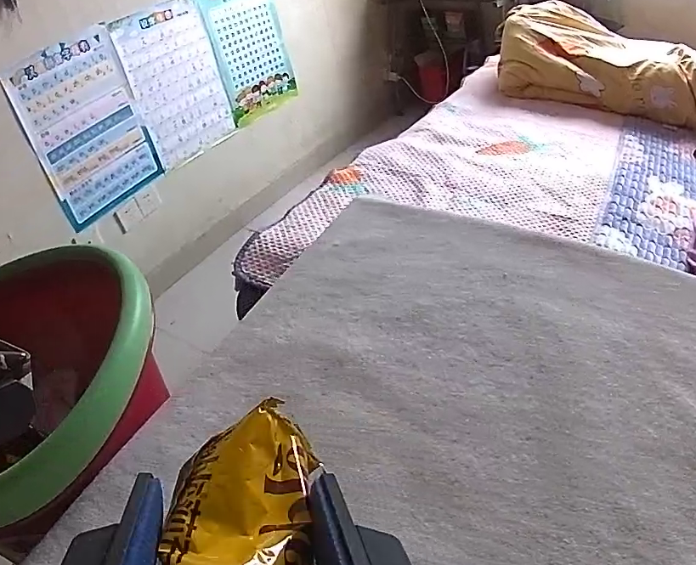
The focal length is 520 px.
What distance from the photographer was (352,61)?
2433 mm

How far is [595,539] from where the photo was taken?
21.2 cm

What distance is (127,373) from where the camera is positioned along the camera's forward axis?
0.871 feet

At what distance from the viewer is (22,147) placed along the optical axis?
1242mm

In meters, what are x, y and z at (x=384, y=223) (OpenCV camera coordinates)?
(0.031, -0.049, 0.438)

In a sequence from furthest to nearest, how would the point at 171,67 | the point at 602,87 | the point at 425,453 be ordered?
the point at 171,67
the point at 602,87
the point at 425,453

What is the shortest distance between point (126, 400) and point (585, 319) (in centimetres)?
29.1

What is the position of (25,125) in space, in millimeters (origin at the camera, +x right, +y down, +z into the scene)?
(-872, -484, 1233)

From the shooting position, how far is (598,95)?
55.76 inches

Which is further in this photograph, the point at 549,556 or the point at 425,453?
the point at 425,453

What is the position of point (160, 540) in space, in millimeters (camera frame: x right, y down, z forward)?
(-39, 56, 98)

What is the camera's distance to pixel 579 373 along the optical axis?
0.292 m

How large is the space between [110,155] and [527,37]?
1.397 m

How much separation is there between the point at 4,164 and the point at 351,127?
169.1 cm

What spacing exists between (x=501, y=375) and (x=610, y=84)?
1.482 metres

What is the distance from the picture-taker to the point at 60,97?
1304mm

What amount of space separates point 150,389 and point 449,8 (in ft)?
9.058

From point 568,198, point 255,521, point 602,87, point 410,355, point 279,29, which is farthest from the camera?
point 279,29

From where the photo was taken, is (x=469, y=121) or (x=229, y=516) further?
(x=469, y=121)

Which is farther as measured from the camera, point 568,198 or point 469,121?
point 469,121

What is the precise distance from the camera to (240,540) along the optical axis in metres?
0.100

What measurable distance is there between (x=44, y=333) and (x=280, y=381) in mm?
230

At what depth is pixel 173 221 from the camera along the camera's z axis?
70.20 inches
